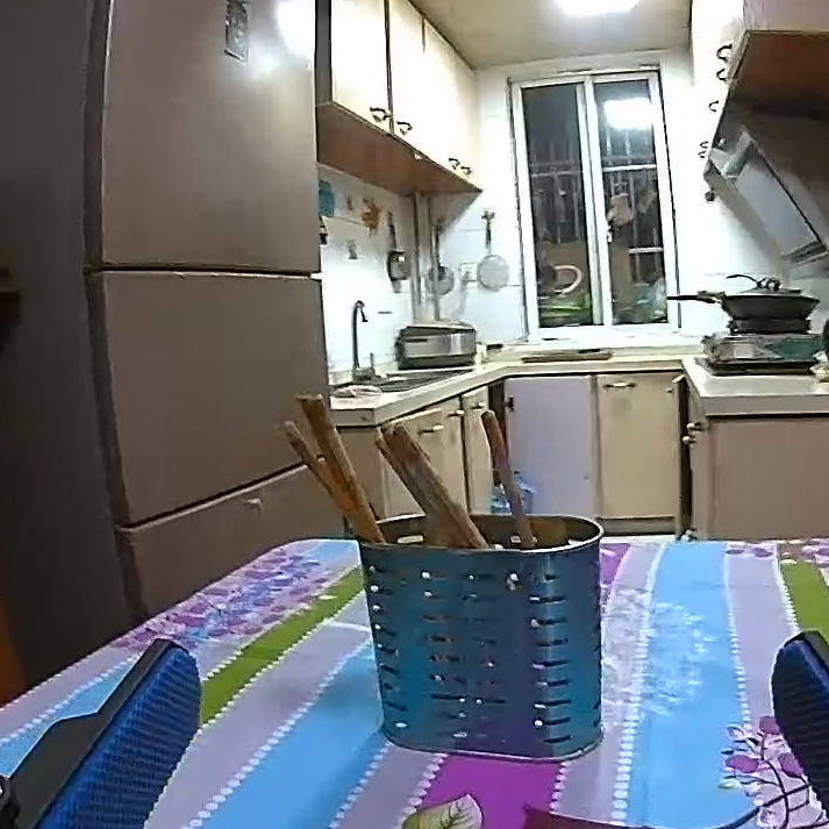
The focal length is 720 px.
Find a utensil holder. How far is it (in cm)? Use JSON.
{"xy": [488, 644], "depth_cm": 40.4}
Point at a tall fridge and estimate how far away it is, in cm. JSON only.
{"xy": [121, 98], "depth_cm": 81.8}
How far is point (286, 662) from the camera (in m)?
0.56
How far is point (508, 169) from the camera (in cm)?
346.7
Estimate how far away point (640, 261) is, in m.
3.52
